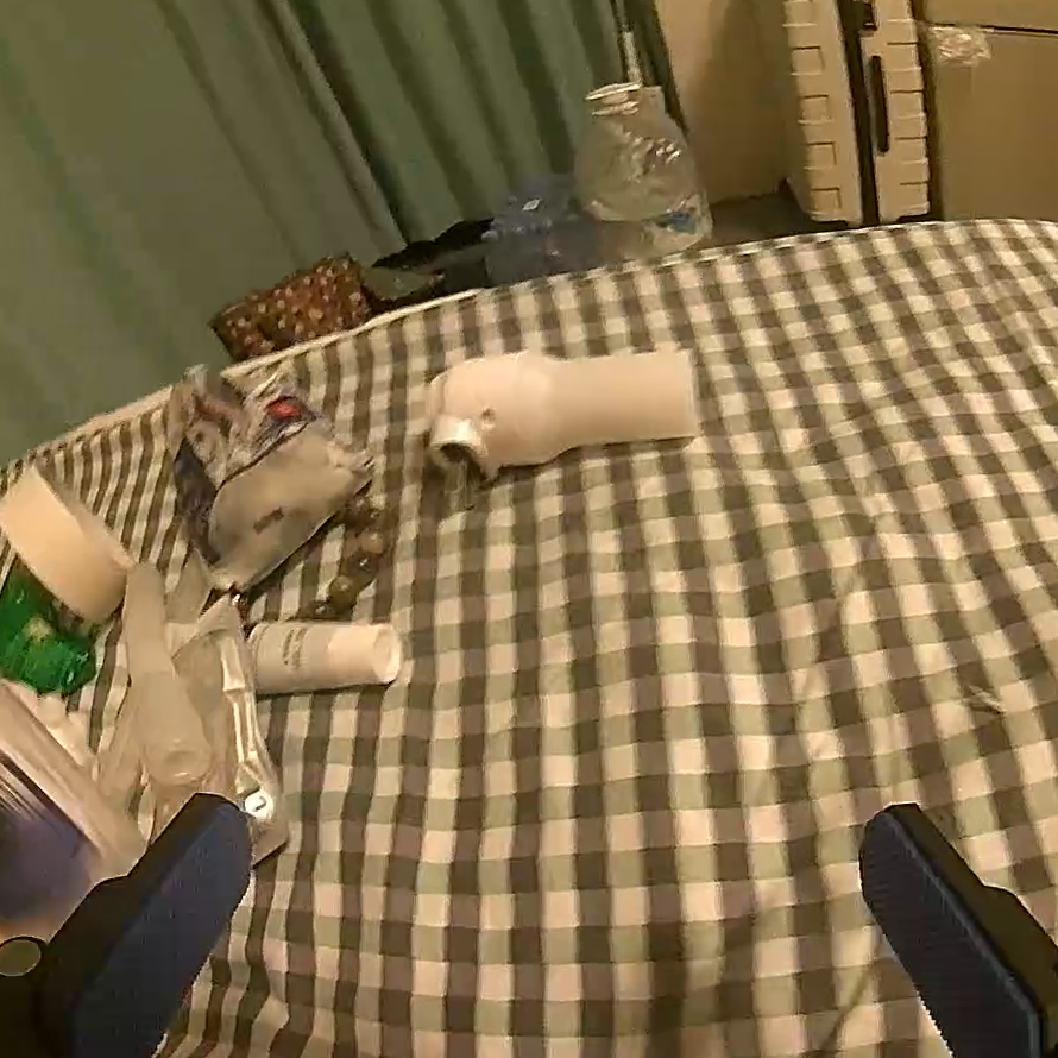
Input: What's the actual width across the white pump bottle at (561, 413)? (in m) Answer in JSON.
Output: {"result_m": 0.035}
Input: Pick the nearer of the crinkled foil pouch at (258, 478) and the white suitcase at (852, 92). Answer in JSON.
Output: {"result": "crinkled foil pouch"}
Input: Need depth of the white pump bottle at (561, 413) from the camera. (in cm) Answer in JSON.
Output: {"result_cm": 25.4}
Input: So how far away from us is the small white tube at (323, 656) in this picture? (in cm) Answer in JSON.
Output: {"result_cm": 23.4}
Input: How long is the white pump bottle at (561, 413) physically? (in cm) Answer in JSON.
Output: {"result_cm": 9.6}
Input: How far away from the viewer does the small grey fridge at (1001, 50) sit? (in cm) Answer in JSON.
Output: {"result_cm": 92.8}
